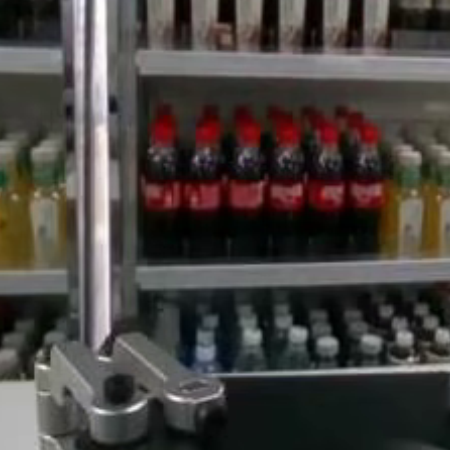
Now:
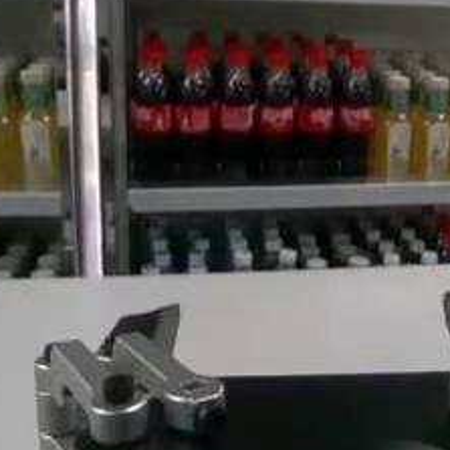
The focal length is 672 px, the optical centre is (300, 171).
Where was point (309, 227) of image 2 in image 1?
[320, 302]
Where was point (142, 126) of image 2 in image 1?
[151, 203]
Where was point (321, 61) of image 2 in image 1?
[332, 137]
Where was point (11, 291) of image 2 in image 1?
[6, 398]
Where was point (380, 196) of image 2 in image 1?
[392, 273]
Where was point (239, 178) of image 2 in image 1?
[248, 255]
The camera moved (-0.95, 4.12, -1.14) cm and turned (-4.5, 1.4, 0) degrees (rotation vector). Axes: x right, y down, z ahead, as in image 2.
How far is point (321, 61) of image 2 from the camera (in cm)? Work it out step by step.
In image 1: (332, 137)
Lens distortion: small
Without the rotation = (332, 137) rotated by (4.5, -1.4, 0) degrees = (316, 84)
Disparity in y = 84 - 61 = 23 px
Pixels from centre = 84 - 171 = -87 px
Depth = (focal length * move down - pixels from centre * move ahead) / disparity = (672 * 4.12 - (-87) * (-1.14)) / 23 = (2768.64 - 99.18) / 23 = 2669.46 / 23 = 116.1 cm
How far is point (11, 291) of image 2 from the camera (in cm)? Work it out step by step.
In image 1: (6, 398)
Lens distortion: small
Without the rotation = (6, 398) rotated by (4.5, -1.4, 0) degrees = (-7, 343)
Disparity in y = 343 - 291 = 52 px
Pixels from centre = 343 - 171 = 172 px
Depth = (focal length * move down - pixels from centre * move ahead) / disparity = (672 * 4.12 - 172 * (-1.14)) / 52 = (2768.64 - (-196.08)) / 52 = 2964.72 / 52 = 57.0 cm
